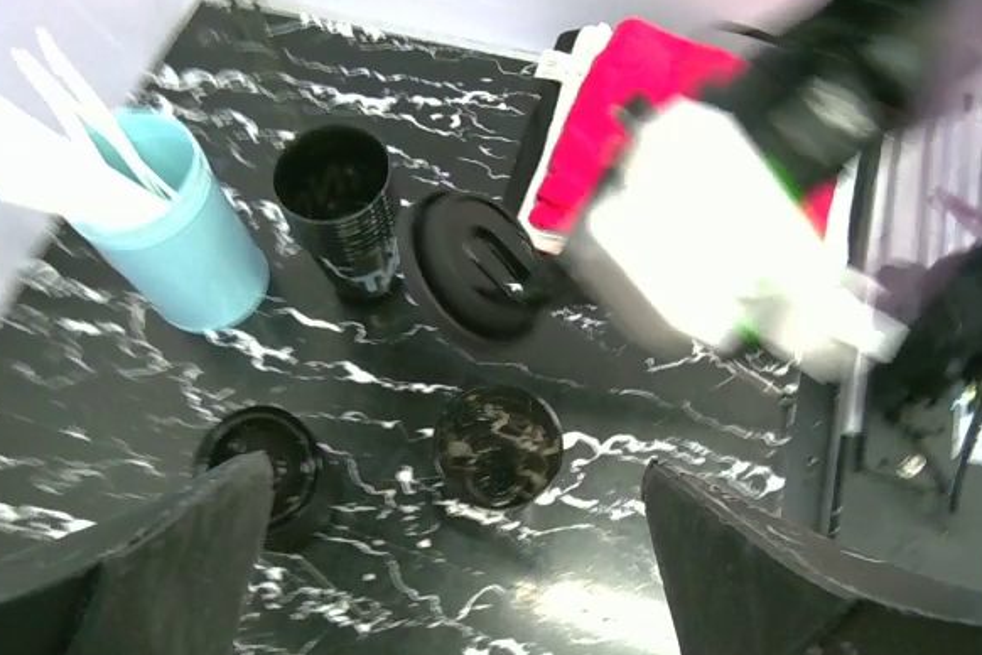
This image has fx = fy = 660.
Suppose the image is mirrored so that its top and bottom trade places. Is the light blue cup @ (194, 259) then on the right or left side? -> Left
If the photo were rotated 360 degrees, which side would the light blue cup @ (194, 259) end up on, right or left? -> Left
